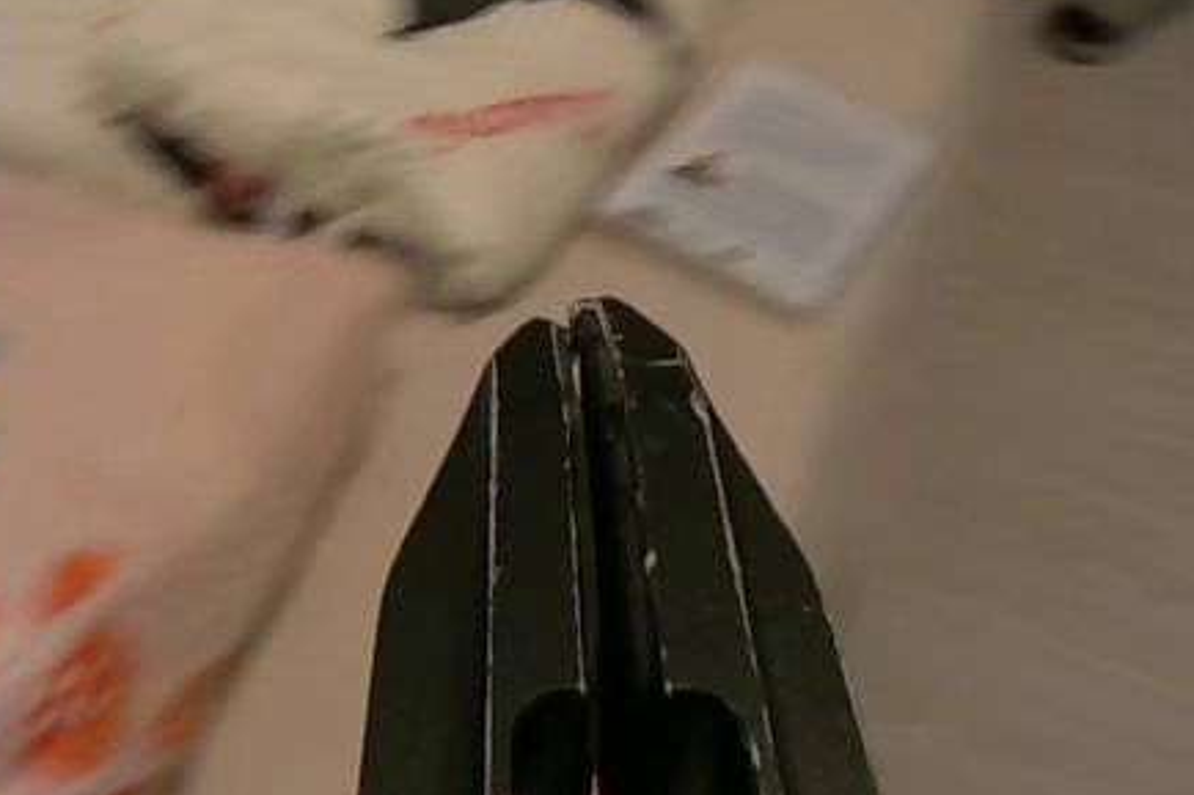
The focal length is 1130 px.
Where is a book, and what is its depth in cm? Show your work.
Pixel: (782, 180)
Edges: (668, 129), (875, 232)
Apparent size = √((875 - 668)² + (232 - 129)²) = 231 px
Physical size ≈ 16.0 cm
Distance from the camera = focal length · physical size / apparent size = 1130 · 16.0 / 231 = 78.3 cm
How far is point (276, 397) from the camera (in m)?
0.51
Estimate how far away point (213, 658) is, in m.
0.47
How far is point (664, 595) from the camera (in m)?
0.07
